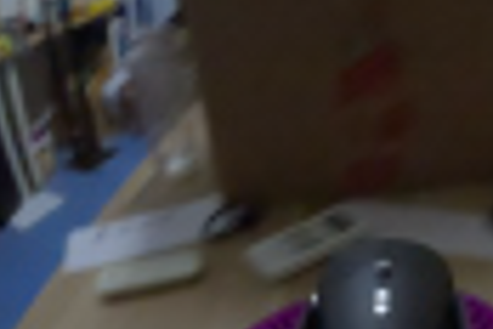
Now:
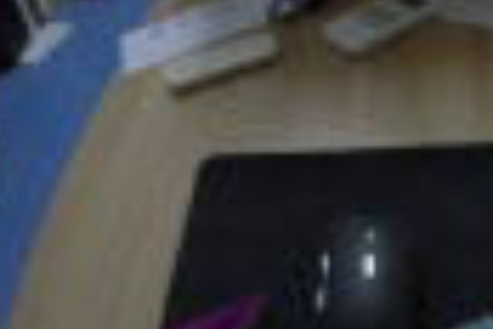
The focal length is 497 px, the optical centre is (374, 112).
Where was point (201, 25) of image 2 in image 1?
[140, 234]
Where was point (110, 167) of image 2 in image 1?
out of view
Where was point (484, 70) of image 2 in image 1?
hidden
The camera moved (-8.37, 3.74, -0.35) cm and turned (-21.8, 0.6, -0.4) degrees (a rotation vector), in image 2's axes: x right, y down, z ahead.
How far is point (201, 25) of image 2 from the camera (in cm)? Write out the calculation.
Same point in image 1: (140, 234)
Lens distortion: too large to triangulate
Estimated depth ≈ 55.4 cm
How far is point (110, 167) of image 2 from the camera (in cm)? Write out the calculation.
Same point in image 1: out of view, so can't triangulate
Estimated depth ≈ 39.5 cm
